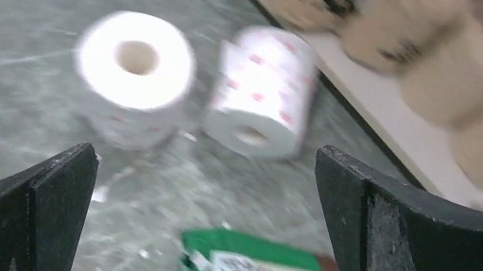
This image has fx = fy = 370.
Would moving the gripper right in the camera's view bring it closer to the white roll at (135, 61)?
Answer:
No.
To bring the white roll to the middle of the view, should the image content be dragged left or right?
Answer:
Right.
